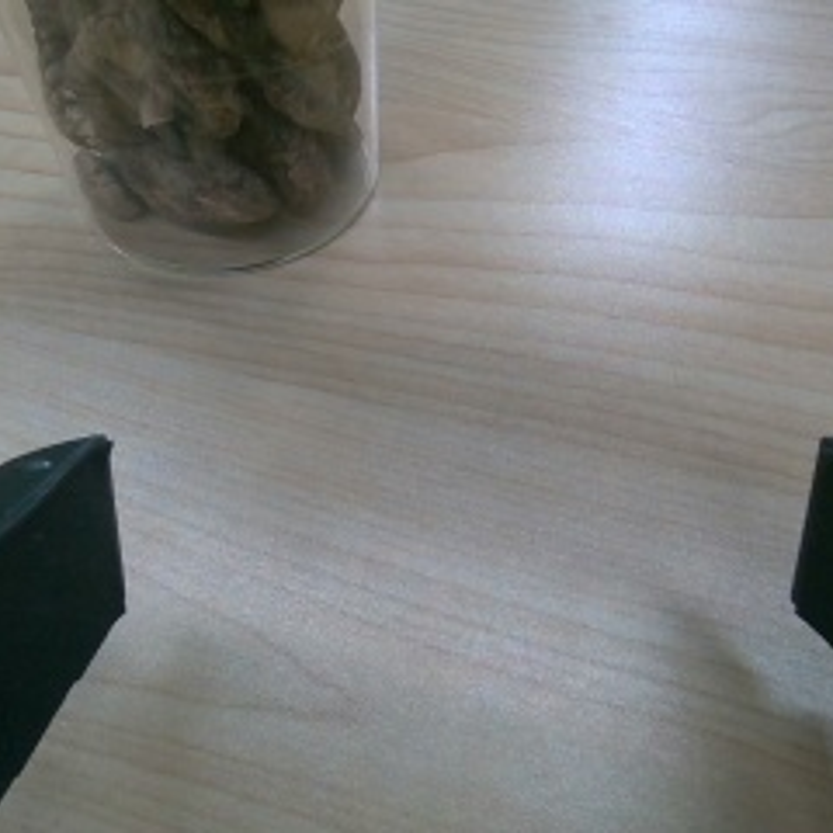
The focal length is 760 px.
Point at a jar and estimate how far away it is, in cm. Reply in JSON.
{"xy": [203, 95], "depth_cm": 12.0}
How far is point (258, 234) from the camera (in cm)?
14.4
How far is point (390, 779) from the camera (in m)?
0.098
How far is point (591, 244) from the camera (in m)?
0.153
